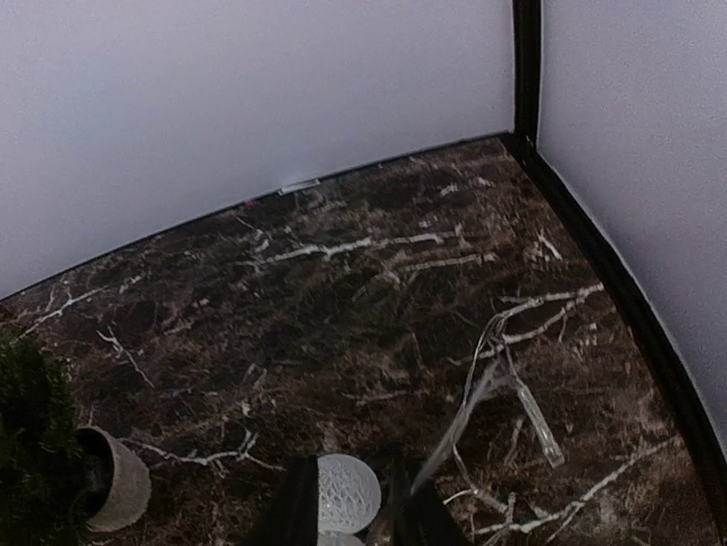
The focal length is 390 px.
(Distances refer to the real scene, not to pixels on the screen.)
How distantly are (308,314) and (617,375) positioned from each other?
322 millimetres

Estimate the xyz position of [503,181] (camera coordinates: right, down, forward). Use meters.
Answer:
(0.200, -0.123, 0.480)

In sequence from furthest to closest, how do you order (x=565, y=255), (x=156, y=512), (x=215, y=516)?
(x=565, y=255), (x=156, y=512), (x=215, y=516)

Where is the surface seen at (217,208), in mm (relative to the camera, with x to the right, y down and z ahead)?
(-224, -108, 613)

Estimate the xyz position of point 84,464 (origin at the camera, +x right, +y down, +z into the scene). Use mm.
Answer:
(-235, 166, 256)

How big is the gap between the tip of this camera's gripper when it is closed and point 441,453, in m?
0.238

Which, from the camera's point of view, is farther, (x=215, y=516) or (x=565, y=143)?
(x=565, y=143)

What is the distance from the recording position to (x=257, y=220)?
544 mm

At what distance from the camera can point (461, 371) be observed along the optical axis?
0.339m

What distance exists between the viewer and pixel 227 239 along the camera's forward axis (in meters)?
0.533

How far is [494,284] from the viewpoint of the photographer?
0.387m

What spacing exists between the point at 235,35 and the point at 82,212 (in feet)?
1.323

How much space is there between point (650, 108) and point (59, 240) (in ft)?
2.984

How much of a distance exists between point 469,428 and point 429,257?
0.195 m

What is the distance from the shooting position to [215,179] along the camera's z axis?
0.573 m

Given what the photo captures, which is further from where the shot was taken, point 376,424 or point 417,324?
point 417,324

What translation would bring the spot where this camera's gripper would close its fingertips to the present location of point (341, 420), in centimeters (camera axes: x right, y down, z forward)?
(-1.1, 8.0, 24.3)

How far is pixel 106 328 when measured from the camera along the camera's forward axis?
48.5 cm

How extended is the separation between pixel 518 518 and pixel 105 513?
35.9 cm

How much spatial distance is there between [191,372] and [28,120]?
1.518 feet

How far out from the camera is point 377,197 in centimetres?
51.2

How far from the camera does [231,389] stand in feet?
1.251

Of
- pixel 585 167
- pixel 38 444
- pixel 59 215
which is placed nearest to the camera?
pixel 38 444

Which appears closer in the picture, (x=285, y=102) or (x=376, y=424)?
(x=376, y=424)

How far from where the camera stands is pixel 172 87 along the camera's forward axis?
1.472ft

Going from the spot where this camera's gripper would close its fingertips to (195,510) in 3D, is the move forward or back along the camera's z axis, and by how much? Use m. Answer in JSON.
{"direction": "back", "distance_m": 0.026}

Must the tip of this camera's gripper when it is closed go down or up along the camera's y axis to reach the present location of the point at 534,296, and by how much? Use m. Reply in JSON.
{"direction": "up", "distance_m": 0.029}
